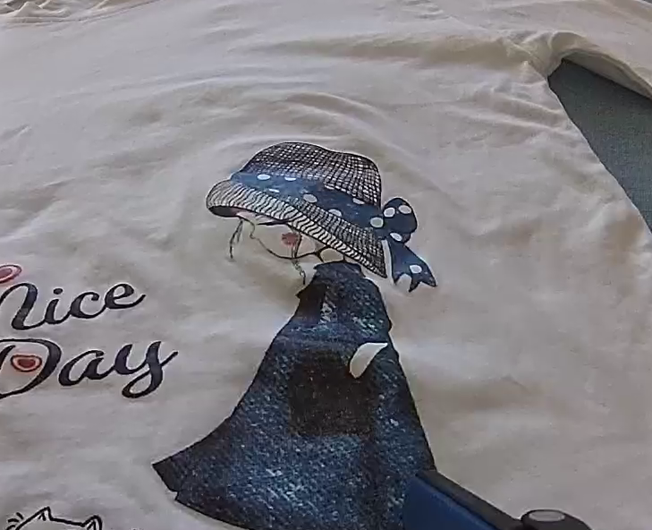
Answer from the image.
Between the shirt at [124, 134] and point [359, 430], how far is it (centimetres)? Number only.
=> 16.7
Can you tell me whether the shirt at [124, 134] or point [401, 244] is closer to the camera?
=> point [401, 244]
Can you see whether point [377, 162] or point [171, 510] is farther from the camera?
=> point [377, 162]
Tell me the distance from the camera to point [450, 446]. Use centimetres. Number only.
=> 16.4
Is point [188, 95] further back in the scene than point [346, 358]?
=> Yes
the depth at point [359, 430] (centimetres)? Number only.
=> 16.7
Roughly how far is point [377, 162] from point [346, 358] in the actual scene (centimetres)? Number only.
=> 9.3
